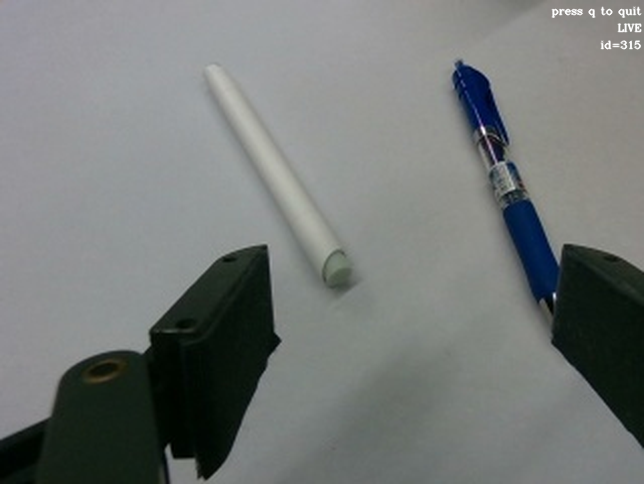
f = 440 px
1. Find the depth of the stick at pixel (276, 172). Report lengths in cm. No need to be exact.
~19 cm
